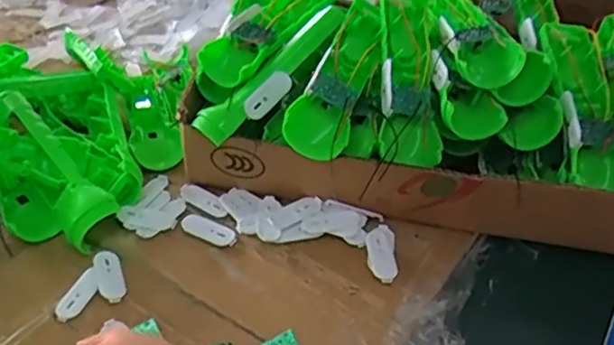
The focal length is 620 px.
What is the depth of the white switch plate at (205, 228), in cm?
51.1
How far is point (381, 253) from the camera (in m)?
0.496
